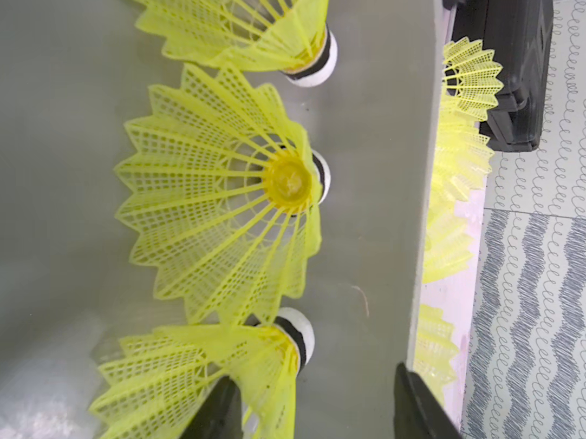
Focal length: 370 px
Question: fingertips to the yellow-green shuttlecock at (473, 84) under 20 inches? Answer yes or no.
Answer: Yes

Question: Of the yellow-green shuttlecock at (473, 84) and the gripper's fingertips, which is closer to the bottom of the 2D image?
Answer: The gripper's fingertips

